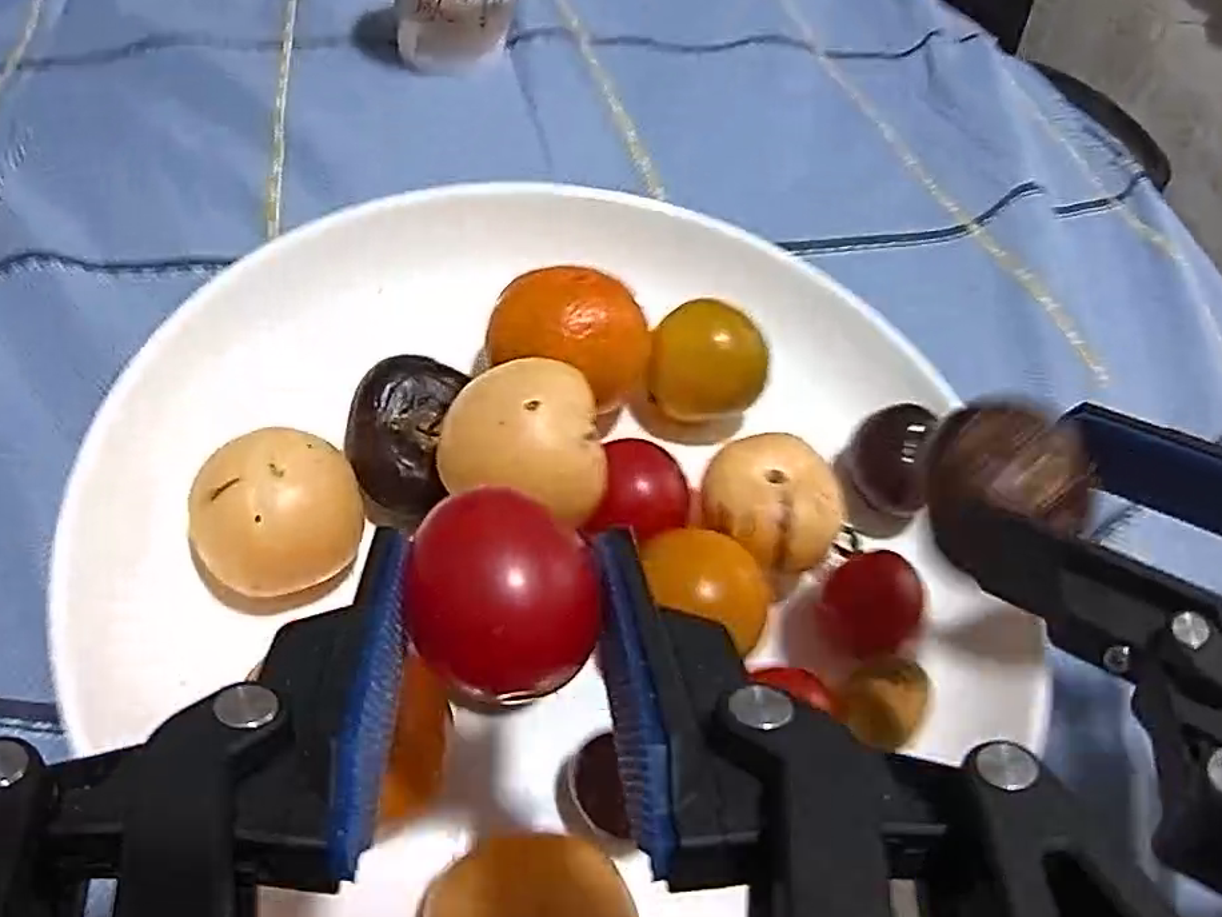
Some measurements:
If the gripper picked up the white plate near (191, 434), would it bring it closer to the camera or farther from the camera to place it at the red tomato near (502, 593)?
[1] closer
[2] farther

[1]

What horizontal direction, left or right, takes the red tomato near (502, 593) to the white plate near (191, 434) in this picture?
[1] right
[2] left

[2]

Is the red tomato near (502, 593) less than 7 cm wide from edge to edge?
[1] Yes
[2] No

[1]

